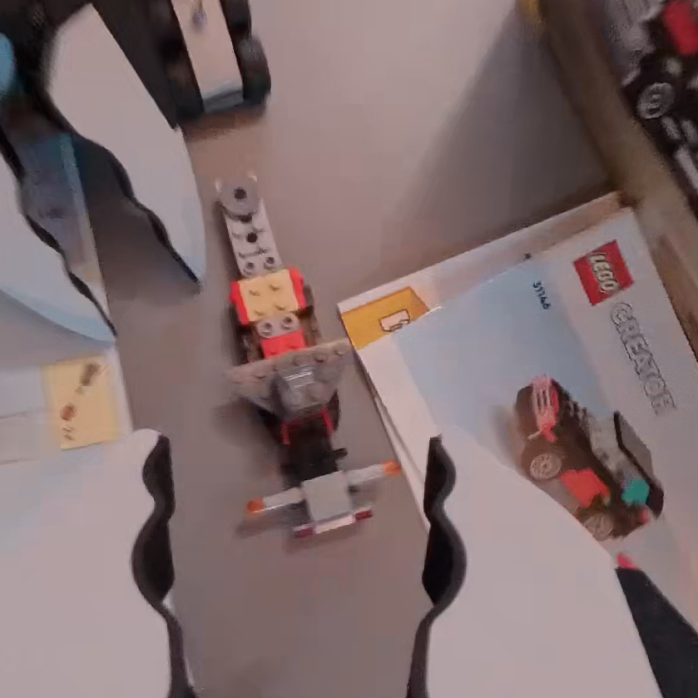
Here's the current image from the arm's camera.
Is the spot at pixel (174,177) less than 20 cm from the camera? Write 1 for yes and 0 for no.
0
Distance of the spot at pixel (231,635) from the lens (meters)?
It's 0.258 m away.
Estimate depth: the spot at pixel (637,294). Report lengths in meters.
That's 0.297 m.
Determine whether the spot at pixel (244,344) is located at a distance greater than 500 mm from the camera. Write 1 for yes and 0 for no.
0
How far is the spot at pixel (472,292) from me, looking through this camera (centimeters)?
28.7 cm.
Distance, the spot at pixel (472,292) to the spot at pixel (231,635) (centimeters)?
Somewhere around 17.3 cm.
